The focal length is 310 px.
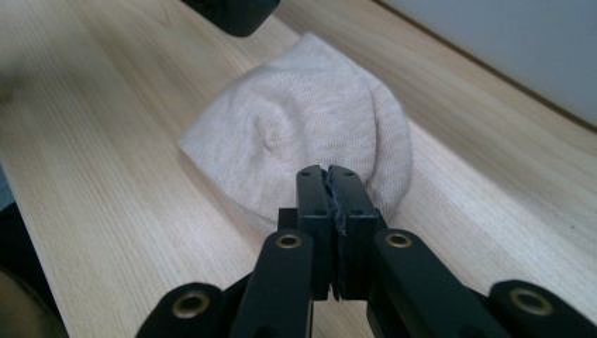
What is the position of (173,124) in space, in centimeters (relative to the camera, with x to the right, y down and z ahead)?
(-6.7, -2.4, 16.4)

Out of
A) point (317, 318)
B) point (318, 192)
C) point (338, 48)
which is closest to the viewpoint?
point (318, 192)

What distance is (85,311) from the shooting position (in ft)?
0.43

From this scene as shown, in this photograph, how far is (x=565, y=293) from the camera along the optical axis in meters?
0.11

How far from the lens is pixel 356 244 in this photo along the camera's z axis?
0.07 m

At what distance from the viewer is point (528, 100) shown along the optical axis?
13.8 cm

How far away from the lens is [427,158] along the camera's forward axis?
0.443 ft

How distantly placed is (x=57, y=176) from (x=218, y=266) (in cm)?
10.8

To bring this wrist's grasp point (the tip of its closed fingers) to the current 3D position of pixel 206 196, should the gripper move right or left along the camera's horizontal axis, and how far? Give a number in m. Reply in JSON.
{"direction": "left", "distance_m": 0.052}

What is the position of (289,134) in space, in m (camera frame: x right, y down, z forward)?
(-0.003, -0.012, 0.109)

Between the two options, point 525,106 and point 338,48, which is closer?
point 525,106

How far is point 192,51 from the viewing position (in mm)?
183

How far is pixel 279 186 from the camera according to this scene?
0.11 metres

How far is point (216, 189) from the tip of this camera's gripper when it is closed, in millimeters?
58

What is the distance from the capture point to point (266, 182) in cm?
10.8

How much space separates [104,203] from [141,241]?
3.1 cm

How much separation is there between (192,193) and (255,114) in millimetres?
56

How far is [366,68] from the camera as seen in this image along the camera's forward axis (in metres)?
0.16

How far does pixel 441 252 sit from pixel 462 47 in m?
0.10

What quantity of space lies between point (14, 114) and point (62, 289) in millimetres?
121

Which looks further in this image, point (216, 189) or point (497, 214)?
point (216, 189)

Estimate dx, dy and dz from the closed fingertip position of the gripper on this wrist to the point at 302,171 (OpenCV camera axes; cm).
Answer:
(-0.8, -0.6, -2.3)

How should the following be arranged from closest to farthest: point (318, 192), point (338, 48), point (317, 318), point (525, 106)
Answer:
point (318, 192)
point (317, 318)
point (525, 106)
point (338, 48)

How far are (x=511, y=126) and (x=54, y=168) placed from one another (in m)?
0.23

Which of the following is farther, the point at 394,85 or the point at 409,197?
the point at 394,85

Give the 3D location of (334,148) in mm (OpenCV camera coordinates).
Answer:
(12, -7, 104)

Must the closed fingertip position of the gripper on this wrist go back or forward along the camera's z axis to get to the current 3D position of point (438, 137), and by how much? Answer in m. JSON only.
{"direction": "forward", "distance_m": 0.026}
